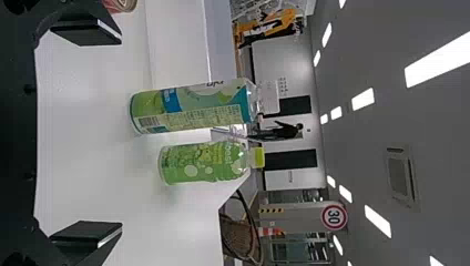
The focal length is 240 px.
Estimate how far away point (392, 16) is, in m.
2.77
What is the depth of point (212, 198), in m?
0.56
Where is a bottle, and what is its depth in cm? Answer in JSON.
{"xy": [210, 162], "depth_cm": 31.8}
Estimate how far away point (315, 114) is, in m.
6.07
